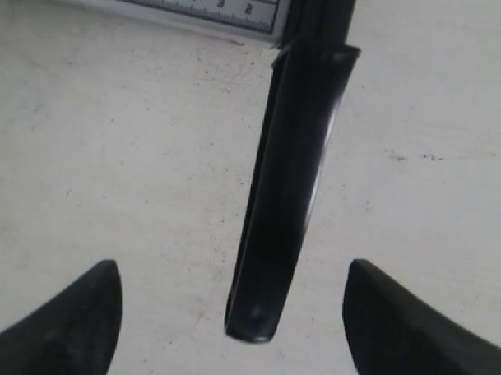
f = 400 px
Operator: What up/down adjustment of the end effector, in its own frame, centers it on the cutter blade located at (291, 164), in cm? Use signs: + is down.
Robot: -3.5
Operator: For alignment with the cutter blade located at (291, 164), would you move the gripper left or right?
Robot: right
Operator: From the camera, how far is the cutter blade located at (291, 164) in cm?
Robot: 11.8
